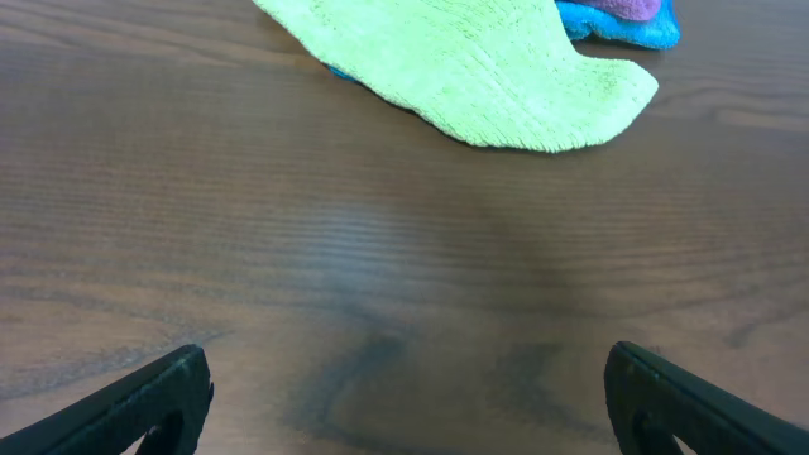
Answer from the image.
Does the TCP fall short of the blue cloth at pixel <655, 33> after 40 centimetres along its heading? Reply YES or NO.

NO

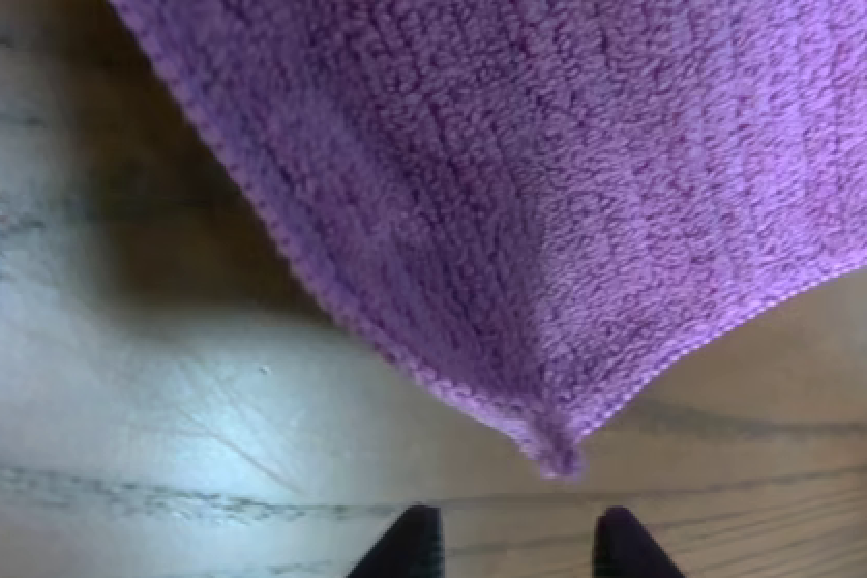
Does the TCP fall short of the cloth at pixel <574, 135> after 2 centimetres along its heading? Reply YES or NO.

YES

